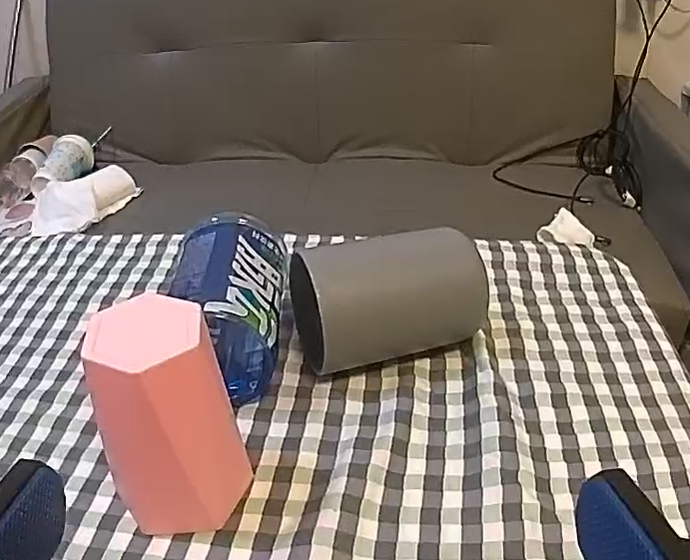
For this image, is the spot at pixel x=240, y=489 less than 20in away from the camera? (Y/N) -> Y
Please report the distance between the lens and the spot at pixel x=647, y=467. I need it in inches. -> 11.2
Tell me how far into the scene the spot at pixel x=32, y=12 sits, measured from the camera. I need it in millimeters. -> 1221
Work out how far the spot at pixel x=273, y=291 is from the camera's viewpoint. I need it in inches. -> 13.5
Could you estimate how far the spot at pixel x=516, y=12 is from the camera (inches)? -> 42.0
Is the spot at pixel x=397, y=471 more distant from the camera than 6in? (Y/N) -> Y
